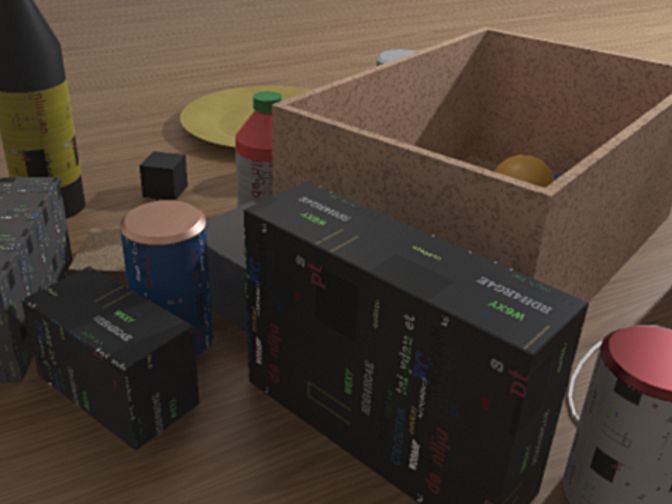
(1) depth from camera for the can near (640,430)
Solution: 41 centimeters
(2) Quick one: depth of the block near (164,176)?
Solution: 81 centimeters
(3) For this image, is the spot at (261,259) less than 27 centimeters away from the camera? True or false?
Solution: false
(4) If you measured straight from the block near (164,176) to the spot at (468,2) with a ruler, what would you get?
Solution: 123 centimeters
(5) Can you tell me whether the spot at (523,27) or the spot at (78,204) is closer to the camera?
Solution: the spot at (78,204)
